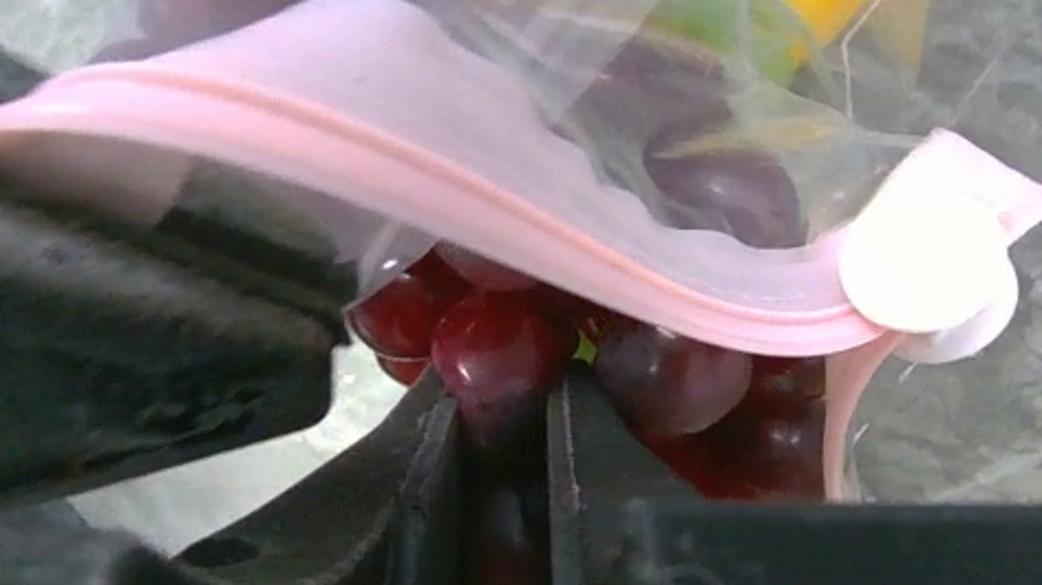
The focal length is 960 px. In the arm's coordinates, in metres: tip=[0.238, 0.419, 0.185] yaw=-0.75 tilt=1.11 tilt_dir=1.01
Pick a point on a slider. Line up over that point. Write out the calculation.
Slider: at (926, 254)
Spot straight below the gripper: (727, 421)
Offset right in the picture ≈ 0.060 m
Offset up in the picture ≈ 0.010 m
Picture right, in the arm's axes = (cos(yaw), sin(yaw)) = (cos(-0.75), sin(-0.75)) = (0.732, -0.682)
Picture up, in the arm's axes = (-sin(yaw), cos(yaw)) = (0.682, 0.732)
Move = offset right × picture right + offset up × picture up = 0.060 × (0.732, -0.682) + 0.010 × (0.682, 0.732) = (0.051, -0.034) m
Target = tip + move = (0.238, 0.419) + (0.051, -0.034) = (0.289, 0.385) m
Length of the move = √(0.051² + (-0.034)²) = 0.061 m
Lined up before the move (within 0.02 m)? 0.061 ≥ 0.02, so no
